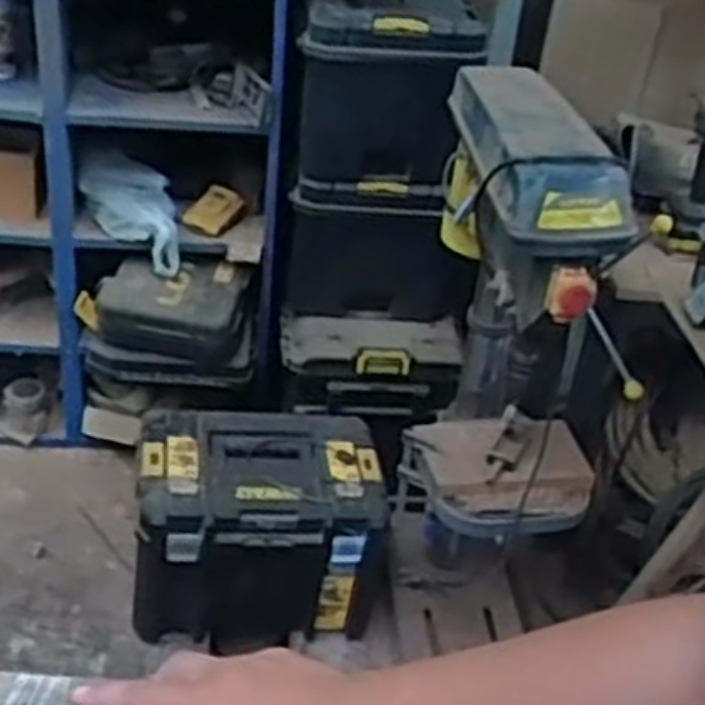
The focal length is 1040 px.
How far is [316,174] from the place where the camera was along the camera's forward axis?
1.903 meters

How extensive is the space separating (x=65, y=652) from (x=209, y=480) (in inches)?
15.45

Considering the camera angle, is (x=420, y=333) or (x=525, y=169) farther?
(x=420, y=333)

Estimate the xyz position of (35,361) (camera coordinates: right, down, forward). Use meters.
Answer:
(-0.648, 0.019, 2.143)

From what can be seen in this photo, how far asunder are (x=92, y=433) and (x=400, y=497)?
0.685 metres

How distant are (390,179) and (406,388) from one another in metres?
0.412

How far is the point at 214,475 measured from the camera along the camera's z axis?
1.782 metres

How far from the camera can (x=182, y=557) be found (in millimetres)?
1707

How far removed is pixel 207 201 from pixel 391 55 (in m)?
0.487

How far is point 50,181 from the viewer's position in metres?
1.902

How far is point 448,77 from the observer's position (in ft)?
5.867

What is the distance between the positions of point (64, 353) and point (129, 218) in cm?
34.8

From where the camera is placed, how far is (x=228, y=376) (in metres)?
1.981

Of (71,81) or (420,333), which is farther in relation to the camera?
(420,333)

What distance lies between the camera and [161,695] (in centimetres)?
63.1

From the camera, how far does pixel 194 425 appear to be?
1890 millimetres

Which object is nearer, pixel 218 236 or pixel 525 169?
pixel 525 169

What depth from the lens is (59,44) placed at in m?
1.755

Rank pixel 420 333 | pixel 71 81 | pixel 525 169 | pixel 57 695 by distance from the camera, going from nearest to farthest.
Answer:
pixel 57 695 < pixel 525 169 < pixel 71 81 < pixel 420 333

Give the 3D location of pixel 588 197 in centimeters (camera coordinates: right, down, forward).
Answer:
(30.7, -20.1, 135.3)

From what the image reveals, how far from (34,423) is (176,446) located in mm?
534

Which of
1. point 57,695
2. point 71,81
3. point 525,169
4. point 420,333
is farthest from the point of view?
point 420,333

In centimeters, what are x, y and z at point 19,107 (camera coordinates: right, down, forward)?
(-56.9, -41.8, 179.0)
